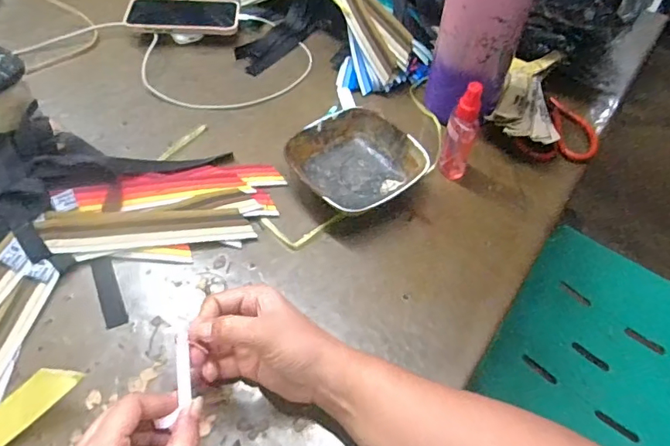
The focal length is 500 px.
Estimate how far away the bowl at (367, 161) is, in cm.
53.1
